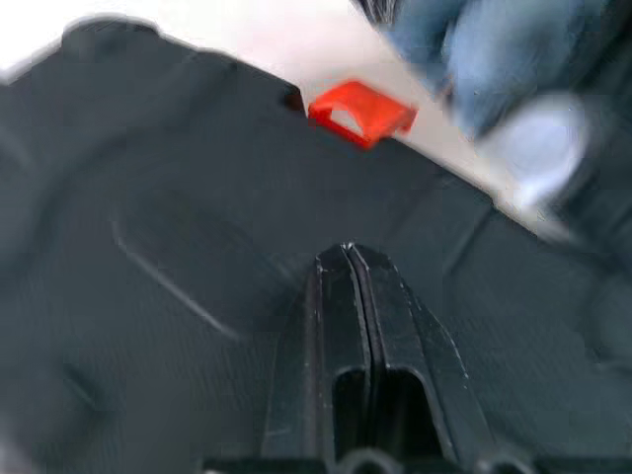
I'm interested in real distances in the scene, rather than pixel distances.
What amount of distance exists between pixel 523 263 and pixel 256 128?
0.092 meters

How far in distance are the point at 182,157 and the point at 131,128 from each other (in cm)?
2.3

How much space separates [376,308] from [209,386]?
1.69 inches

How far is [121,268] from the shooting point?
0.325 feet

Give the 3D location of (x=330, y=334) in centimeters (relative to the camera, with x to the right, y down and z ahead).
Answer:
(0.2, 1.5, 6.3)

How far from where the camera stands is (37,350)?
8.8 centimetres

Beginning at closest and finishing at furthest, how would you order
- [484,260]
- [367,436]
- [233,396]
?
1. [367,436]
2. [233,396]
3. [484,260]

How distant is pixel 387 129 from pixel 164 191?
0.071m

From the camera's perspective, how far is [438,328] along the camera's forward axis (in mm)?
68

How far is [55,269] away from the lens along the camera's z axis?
9.9 centimetres

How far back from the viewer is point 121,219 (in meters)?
0.106

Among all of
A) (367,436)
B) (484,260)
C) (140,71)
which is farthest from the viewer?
(140,71)

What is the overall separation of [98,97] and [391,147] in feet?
0.341

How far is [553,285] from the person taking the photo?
104 millimetres

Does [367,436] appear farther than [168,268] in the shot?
No

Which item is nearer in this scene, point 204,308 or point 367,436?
point 367,436

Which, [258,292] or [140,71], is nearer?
[258,292]

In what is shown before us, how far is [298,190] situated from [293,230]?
1.4 centimetres

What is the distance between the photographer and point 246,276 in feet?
0.327

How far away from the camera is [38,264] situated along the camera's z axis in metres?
0.099

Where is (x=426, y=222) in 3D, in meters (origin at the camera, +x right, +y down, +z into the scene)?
(0.032, -0.005, 0.113)

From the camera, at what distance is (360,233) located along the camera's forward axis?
0.110 m

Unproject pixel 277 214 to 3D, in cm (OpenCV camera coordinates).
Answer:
(-1.1, -0.7, 11.1)
